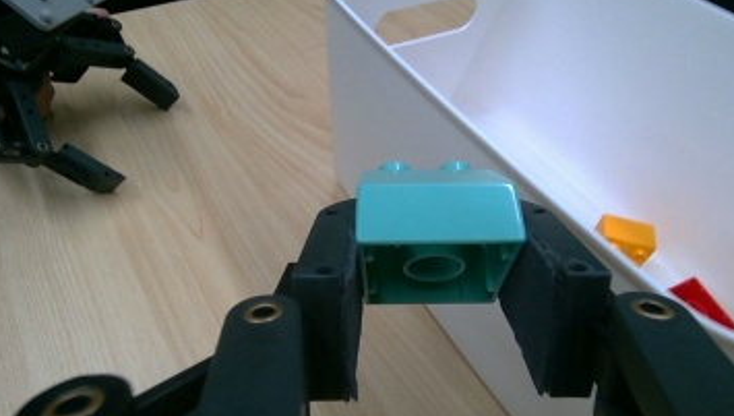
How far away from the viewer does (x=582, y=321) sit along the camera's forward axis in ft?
0.233

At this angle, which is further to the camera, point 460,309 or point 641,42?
point 641,42

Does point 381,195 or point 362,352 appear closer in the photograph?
point 381,195

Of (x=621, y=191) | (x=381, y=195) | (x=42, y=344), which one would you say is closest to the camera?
(x=381, y=195)

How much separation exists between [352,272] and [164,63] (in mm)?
412

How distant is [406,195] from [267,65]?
1.234 ft

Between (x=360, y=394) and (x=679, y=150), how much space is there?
23.5cm

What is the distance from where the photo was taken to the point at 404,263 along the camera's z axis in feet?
0.304

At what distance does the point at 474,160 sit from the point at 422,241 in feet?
0.262

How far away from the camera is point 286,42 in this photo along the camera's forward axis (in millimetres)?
453

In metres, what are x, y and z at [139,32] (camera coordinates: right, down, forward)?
(-0.223, -0.173, 0.451)

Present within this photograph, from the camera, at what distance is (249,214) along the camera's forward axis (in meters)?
0.310

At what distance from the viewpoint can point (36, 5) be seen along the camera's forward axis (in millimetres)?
251

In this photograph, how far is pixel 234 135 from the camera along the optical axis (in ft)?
1.182

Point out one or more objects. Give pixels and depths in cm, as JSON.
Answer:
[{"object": "teal block", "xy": [439, 230], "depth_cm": 8.4}]

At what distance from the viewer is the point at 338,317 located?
0.073 metres

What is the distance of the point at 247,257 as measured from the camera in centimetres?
28.8

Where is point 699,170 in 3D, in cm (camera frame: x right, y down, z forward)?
(19.8, -2.2, 25.3)
